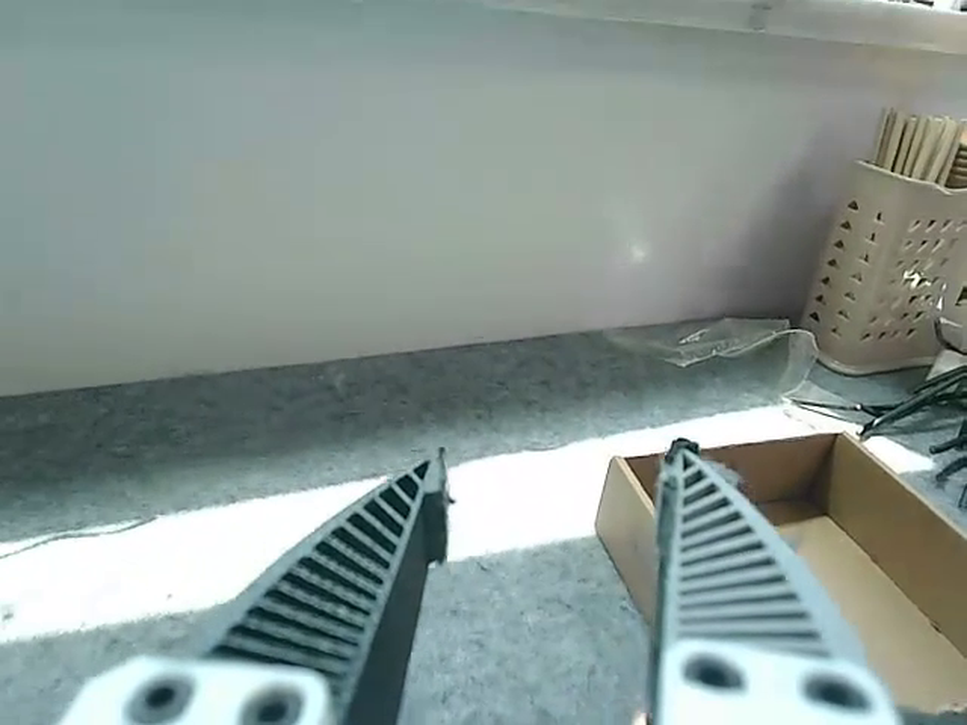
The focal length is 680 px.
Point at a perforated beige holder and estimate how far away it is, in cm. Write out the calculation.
Position in the image: (892, 243)
Edge pixels: (858, 373), (922, 181)
Size in pixels = √((922 - 858)² + (373 - 181)²) = 202 px
Actual size ≈ 15.6 cm
Distance = focal length · actual size / size in pixels = 680 · 15.6 / 202 = 52.5 cm
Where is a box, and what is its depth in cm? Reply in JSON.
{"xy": [869, 506], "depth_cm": 37.4}
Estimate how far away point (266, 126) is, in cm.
40.7
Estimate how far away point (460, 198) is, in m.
0.476
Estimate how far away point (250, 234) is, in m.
0.435
